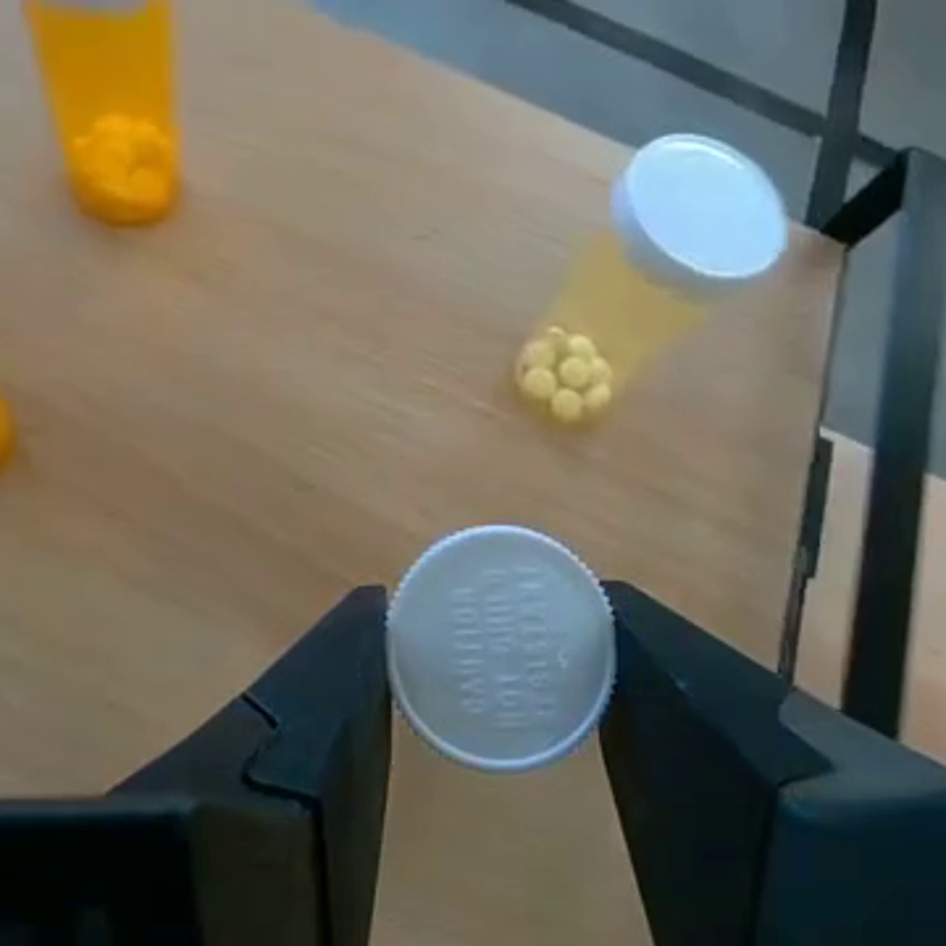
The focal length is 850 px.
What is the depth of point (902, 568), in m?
0.15
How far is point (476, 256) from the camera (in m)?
0.19
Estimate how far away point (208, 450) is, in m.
0.16
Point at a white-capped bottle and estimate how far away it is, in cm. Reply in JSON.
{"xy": [500, 650], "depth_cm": 9.2}
